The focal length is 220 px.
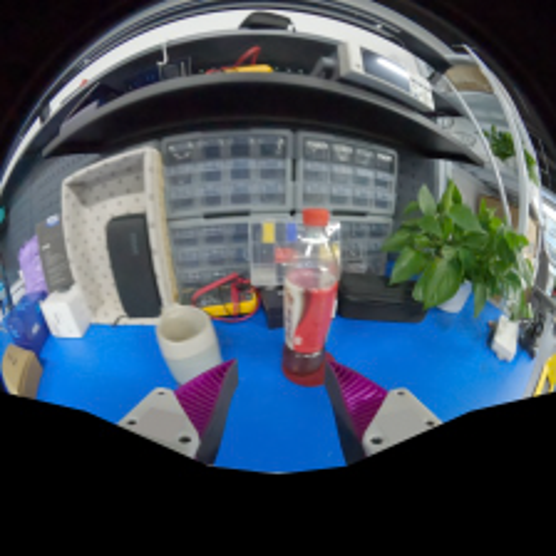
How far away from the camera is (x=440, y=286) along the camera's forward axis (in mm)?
298

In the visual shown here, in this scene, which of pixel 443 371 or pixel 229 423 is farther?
pixel 443 371

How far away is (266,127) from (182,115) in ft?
0.794

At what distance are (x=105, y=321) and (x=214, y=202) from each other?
1.274ft

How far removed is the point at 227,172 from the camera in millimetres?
393

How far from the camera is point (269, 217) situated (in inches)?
17.10

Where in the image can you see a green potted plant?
(467, 249)

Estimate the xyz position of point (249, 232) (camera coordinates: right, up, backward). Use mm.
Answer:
(-59, 88, -418)

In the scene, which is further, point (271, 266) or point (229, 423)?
point (271, 266)

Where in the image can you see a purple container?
[38, 266]

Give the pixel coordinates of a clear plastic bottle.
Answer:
[309,299]

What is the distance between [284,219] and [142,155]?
1.009ft

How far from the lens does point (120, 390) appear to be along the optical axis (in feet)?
0.763

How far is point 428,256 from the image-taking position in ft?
1.242

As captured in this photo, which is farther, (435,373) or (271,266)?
(271,266)

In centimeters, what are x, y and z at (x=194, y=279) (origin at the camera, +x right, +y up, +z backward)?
(-19.5, -0.6, -47.6)

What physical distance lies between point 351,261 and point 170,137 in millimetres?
521

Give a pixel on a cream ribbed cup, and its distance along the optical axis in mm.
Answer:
(189, 341), 224 mm

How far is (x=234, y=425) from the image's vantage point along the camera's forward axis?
0.725 feet

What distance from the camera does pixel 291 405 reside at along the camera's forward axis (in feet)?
0.833

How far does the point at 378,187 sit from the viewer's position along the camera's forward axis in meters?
0.462

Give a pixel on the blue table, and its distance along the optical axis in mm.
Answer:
[274,423], 228 mm
